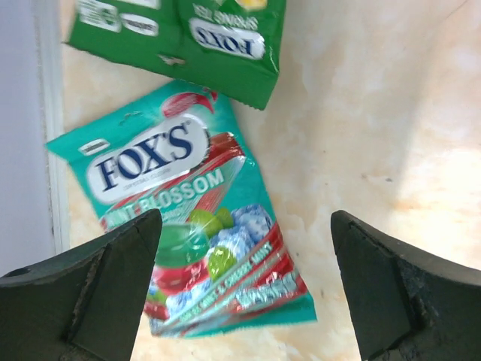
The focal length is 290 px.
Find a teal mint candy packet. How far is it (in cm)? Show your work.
Position in the image: (170, 153)
Edge pixels: (128, 104), (237, 327)
Apparent span = √((237 − 128)² + (327 − 104)²) = 248 px
True span ≈ 16.8 cm
Depth = focal length × true span / apparent span = 290 × 16.8 / 248 = 19.6 cm
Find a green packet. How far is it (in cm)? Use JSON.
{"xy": [219, 45], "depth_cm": 15.8}
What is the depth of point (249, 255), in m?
0.186
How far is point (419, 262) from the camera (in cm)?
8.1
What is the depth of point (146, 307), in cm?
21.2
